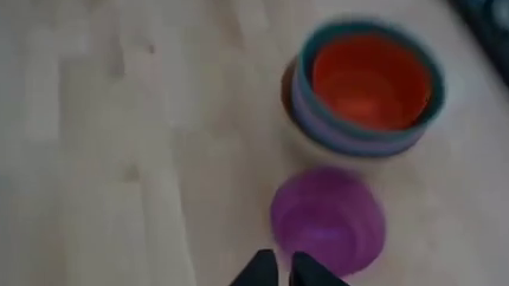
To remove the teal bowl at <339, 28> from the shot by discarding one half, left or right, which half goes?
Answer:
Right.
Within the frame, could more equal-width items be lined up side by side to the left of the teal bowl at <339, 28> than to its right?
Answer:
Yes.
